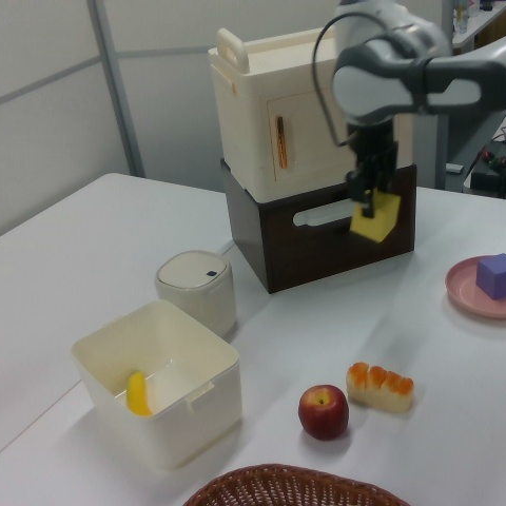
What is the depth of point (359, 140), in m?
1.00
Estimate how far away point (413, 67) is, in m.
0.76
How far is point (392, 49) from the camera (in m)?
0.82
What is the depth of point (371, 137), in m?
0.99
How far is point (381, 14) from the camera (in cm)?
87.4
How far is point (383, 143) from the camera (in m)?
1.00
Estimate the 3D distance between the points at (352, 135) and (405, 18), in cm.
20.3
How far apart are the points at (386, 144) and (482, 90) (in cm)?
30.1
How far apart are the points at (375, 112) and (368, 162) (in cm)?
20.0
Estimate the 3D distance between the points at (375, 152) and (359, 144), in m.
0.03
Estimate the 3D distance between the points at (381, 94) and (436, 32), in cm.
13.9
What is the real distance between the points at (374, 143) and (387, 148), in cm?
2.5
